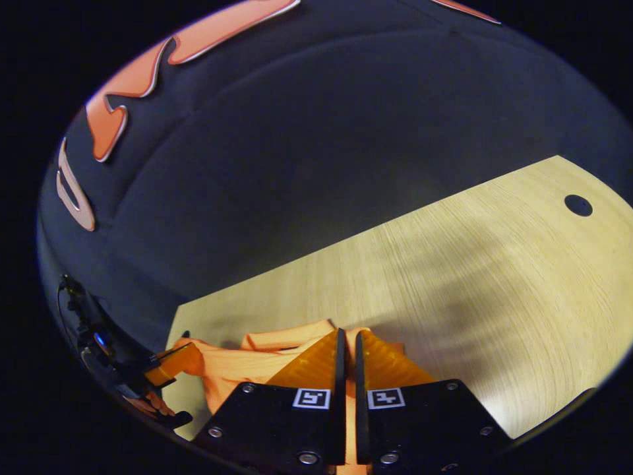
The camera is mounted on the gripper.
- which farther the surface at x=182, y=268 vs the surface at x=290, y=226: surface at x=182, y=268
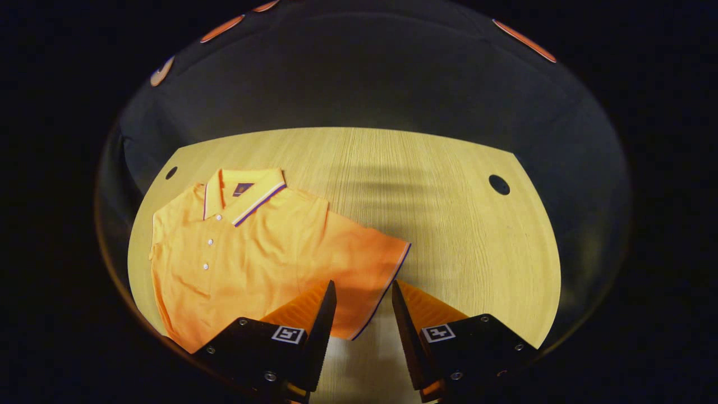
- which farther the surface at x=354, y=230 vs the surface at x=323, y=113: surface at x=323, y=113
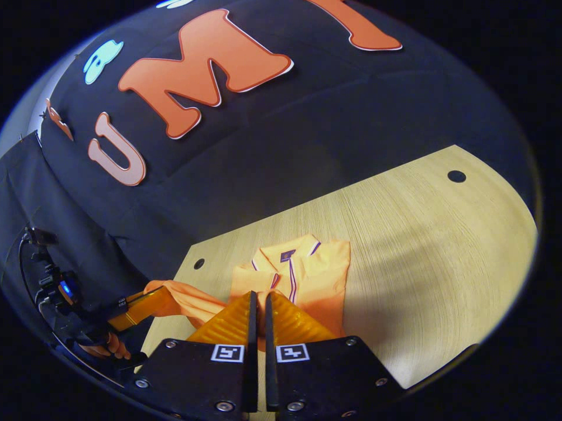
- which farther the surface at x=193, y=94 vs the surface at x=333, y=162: surface at x=333, y=162
